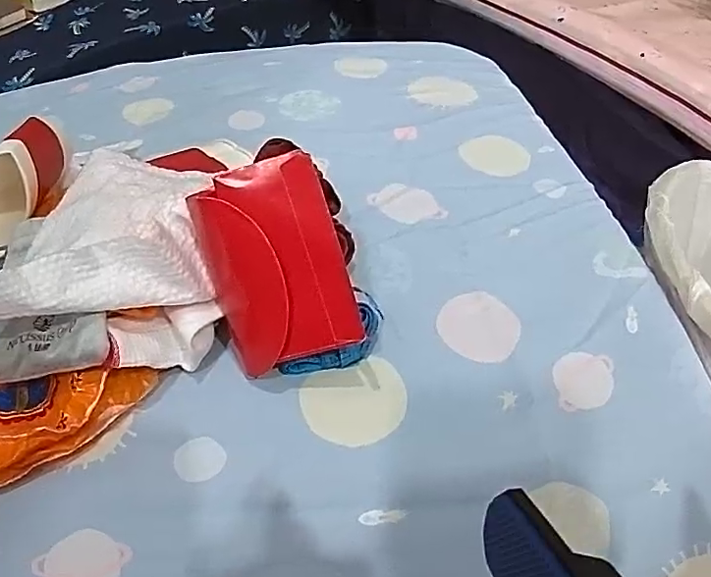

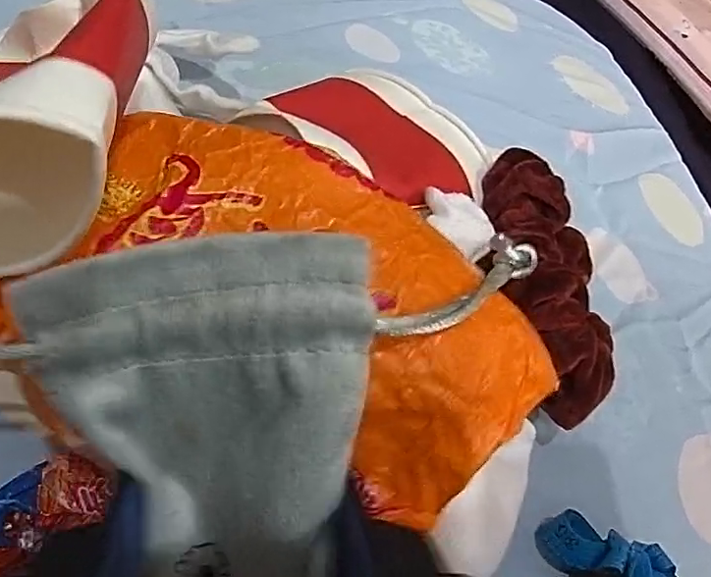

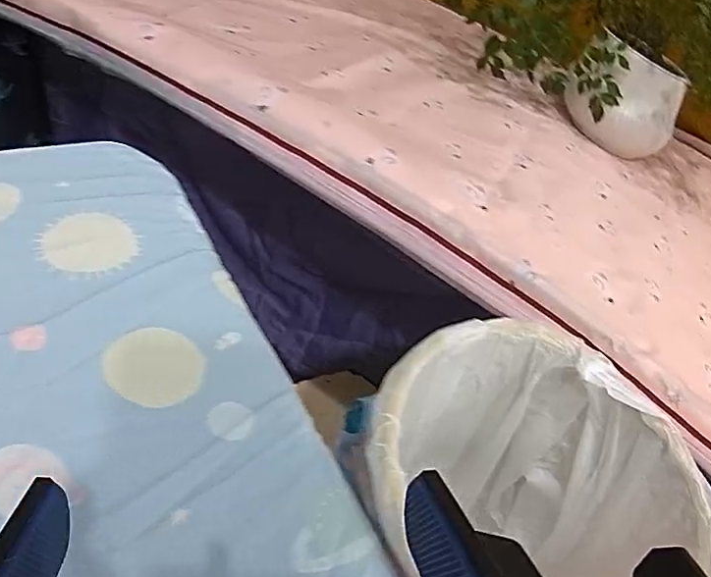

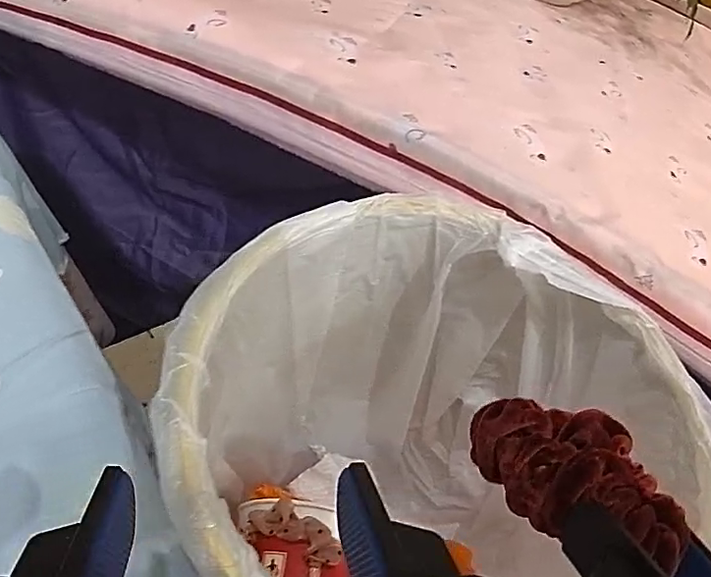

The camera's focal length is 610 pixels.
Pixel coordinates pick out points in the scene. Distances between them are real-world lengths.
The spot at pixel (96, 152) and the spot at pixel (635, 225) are 55.3 centimeters apart.
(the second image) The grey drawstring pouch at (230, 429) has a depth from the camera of 10.3 centimeters.
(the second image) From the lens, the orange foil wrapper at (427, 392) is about 12.2 centimeters away.
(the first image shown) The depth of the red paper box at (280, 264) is 26.0 centimeters.
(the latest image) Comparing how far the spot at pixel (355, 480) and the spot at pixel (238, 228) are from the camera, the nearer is the spot at pixel (355, 480).
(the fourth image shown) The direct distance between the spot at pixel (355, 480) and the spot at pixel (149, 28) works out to 31.6 centimeters.
